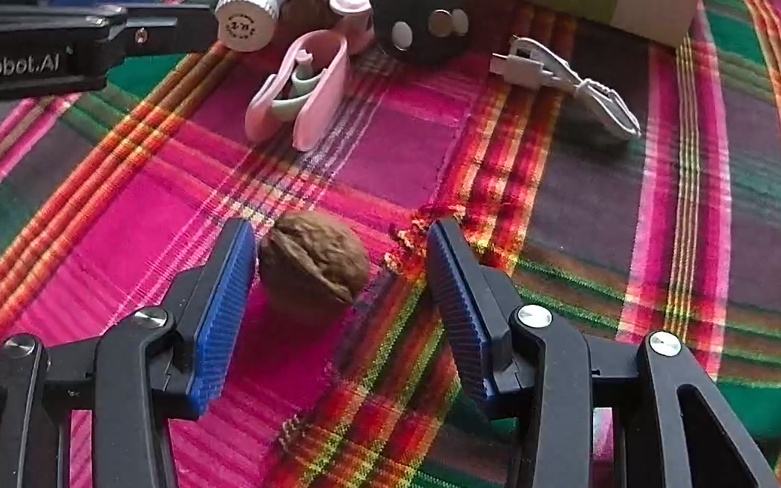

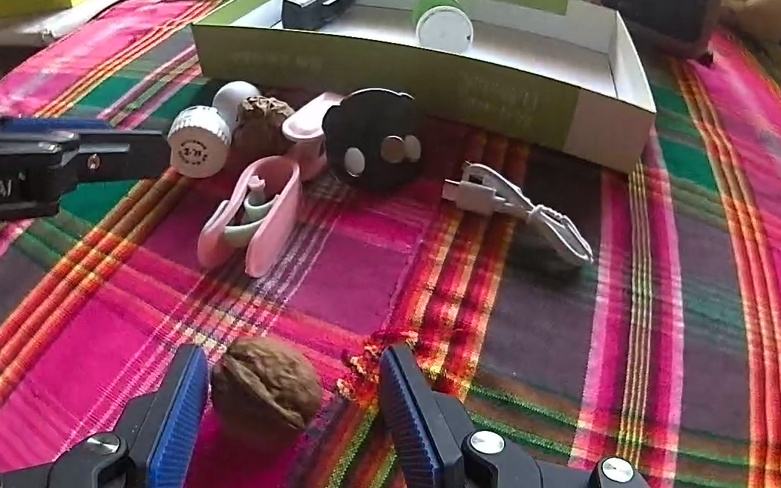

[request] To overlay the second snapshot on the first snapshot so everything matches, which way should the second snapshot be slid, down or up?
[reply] up
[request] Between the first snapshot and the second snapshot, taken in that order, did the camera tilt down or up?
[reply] up
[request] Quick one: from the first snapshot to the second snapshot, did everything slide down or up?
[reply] down
